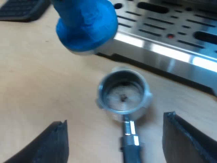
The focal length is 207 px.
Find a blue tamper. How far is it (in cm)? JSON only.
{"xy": [86, 27], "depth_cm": 14.9}
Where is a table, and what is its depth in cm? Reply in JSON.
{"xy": [40, 88], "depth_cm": 35.0}
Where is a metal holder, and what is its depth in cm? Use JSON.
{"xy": [122, 93], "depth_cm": 26.2}
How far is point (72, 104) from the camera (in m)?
0.32
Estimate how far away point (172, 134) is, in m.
0.11
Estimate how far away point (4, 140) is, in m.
0.30
